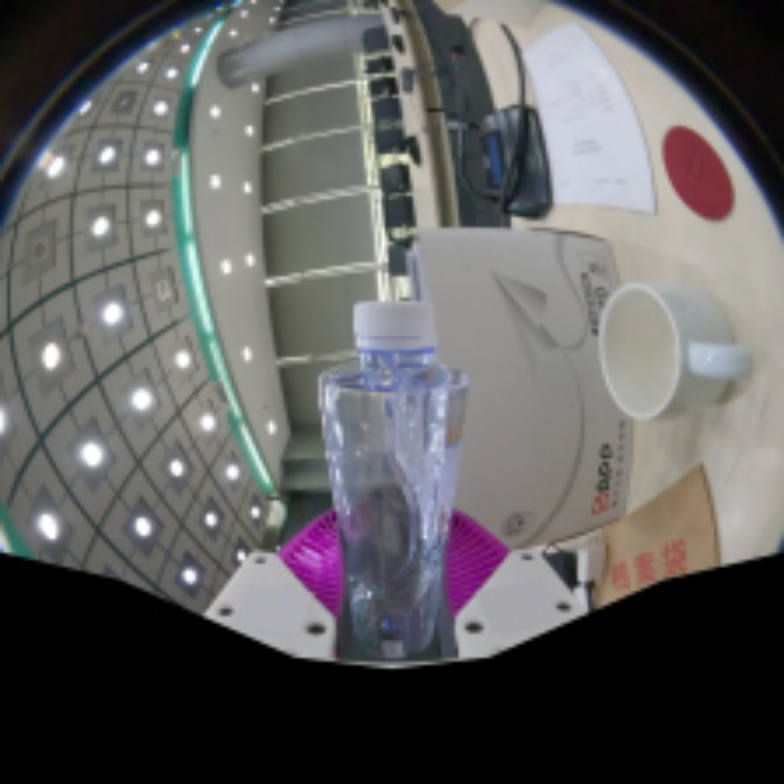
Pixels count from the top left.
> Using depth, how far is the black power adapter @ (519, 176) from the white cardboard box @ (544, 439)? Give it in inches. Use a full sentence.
The distance of the black power adapter @ (519, 176) from the white cardboard box @ (544, 439) is about 15.7 inches.
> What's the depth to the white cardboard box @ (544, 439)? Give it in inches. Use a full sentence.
Seen from the camera, the white cardboard box @ (544, 439) lies at a depth of 9.4 inches.
